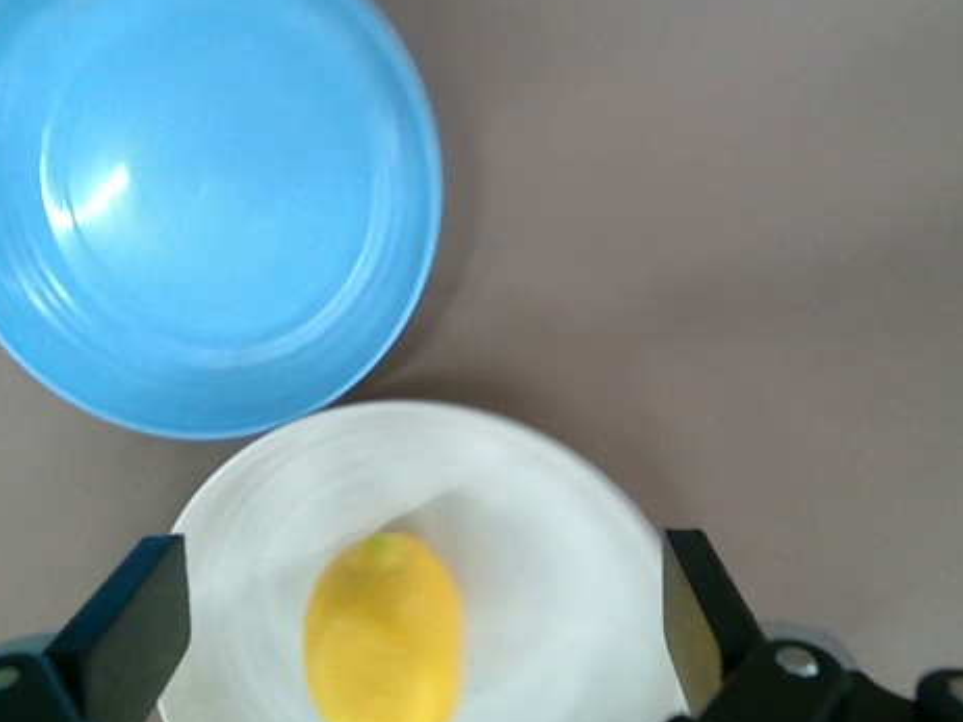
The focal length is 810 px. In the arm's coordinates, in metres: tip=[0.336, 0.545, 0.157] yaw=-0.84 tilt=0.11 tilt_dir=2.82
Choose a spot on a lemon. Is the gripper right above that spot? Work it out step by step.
Lemon: pixel (383, 629)
Going straight down, the gripper lands at: (488, 330)
Gap right in the picture ≈ -0.034 m
Gap up in the picture ≈ -0.097 m
Picture right, in the arm's axes = (cos(yaw), sin(yaw)) = (cos(-0.84), sin(-0.84)) = (0.667, -0.745)
Picture up, in the arm's axes = (-sin(yaw), cos(yaw)) = (0.745, 0.667)
Move = gap right · picture right + gap up · picture up = -0.034 · (0.667, -0.745) + (-0.097) · (0.745, 0.667) = (-0.095, -0.039) m
New position = tip + move = (0.336, 0.545) + (-0.095, -0.039) = (0.241, 0.506) m
Length of the move = √((-0.095)² + (-0.039)²) = 0.103 m
Lined up (within 0.02 m)? 0.103 ≥ 0.02, so no
